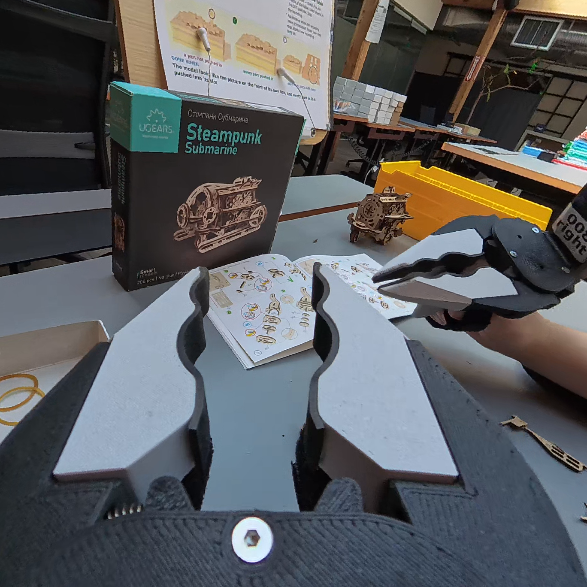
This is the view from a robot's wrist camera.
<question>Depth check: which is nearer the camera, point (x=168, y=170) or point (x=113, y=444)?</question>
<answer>point (x=113, y=444)</answer>
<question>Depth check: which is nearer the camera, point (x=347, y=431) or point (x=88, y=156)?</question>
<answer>point (x=347, y=431)</answer>
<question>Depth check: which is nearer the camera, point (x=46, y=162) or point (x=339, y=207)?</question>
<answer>point (x=339, y=207)</answer>
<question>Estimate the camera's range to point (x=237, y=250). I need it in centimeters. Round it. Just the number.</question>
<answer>40</answer>
